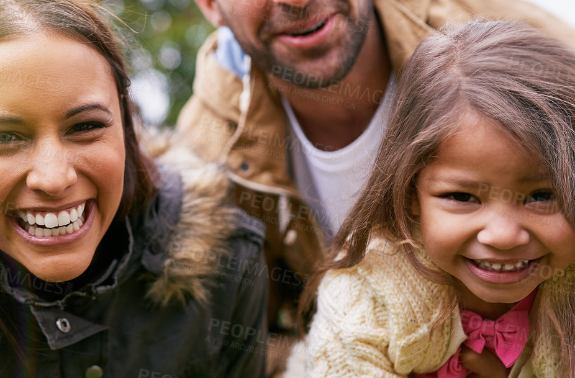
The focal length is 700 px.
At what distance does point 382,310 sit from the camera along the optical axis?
2.29 m

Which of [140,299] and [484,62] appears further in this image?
[140,299]

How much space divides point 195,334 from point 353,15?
1.52 m

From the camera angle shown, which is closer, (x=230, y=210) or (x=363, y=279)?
(x=363, y=279)

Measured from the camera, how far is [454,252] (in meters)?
2.09

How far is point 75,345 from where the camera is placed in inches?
98.2

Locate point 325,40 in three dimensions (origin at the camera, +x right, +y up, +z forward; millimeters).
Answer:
(167, 654, 3034)

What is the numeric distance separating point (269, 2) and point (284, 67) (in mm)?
306

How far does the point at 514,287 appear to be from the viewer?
2120 millimetres

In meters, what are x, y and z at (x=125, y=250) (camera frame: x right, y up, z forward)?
(-0.59, -0.22, 2.57)

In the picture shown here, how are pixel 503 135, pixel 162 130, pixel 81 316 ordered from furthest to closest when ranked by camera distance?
pixel 162 130, pixel 81 316, pixel 503 135

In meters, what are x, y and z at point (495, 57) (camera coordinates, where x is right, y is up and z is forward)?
(0.63, 0.40, 2.12)

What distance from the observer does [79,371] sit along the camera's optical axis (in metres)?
2.51

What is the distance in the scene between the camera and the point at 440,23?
129 inches

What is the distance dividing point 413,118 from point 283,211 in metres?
1.30

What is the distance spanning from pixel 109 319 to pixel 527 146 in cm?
155

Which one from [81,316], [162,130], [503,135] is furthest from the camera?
[162,130]

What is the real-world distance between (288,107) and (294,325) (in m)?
1.07

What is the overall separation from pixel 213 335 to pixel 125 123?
89cm

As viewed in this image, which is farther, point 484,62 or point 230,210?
point 230,210

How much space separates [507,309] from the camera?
2.43 meters

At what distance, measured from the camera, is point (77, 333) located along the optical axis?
7.97 feet

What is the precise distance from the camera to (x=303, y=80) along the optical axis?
3.16 meters
